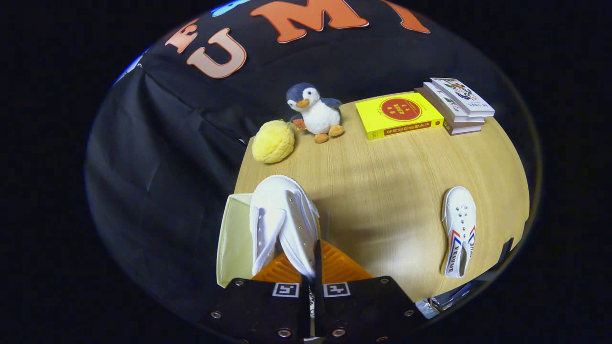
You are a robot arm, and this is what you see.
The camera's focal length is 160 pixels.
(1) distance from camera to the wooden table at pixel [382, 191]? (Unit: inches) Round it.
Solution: Approximately 14 inches
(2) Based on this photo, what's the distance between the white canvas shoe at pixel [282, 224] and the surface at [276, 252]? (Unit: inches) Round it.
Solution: Approximately 1 inch
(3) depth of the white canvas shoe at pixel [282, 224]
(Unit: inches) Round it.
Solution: Approximately 5 inches
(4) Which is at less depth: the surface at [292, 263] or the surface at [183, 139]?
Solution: The surface at [292, 263]
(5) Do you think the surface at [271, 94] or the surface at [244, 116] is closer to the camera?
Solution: The surface at [271, 94]
